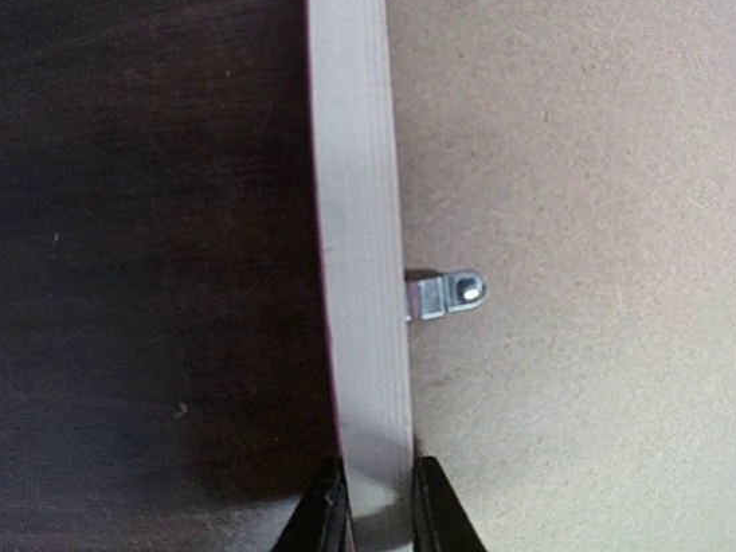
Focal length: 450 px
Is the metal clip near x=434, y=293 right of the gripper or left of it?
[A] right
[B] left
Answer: A
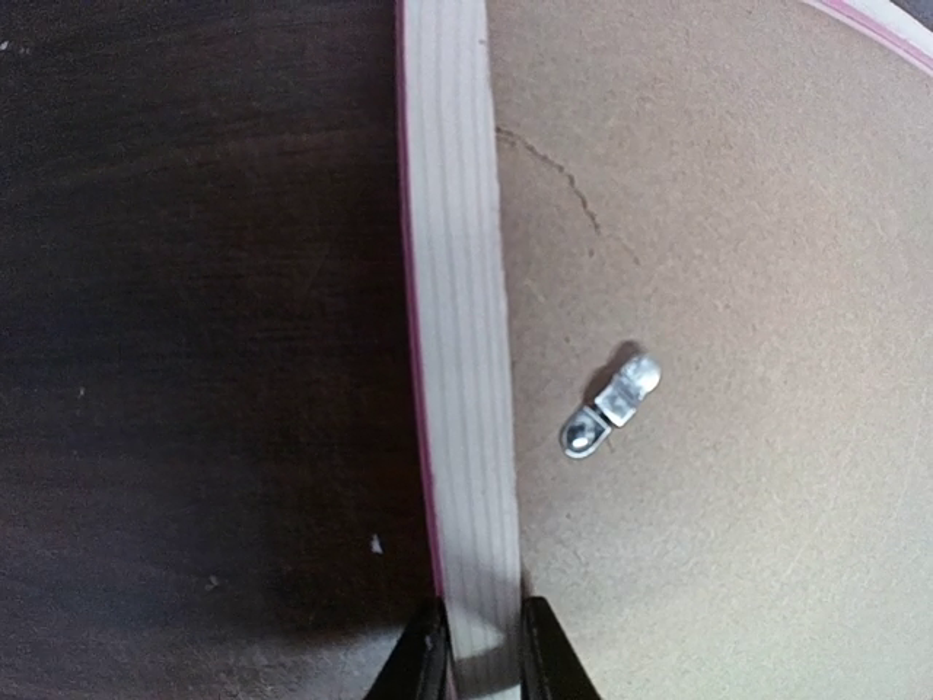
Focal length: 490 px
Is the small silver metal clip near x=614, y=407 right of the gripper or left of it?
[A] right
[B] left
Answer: A
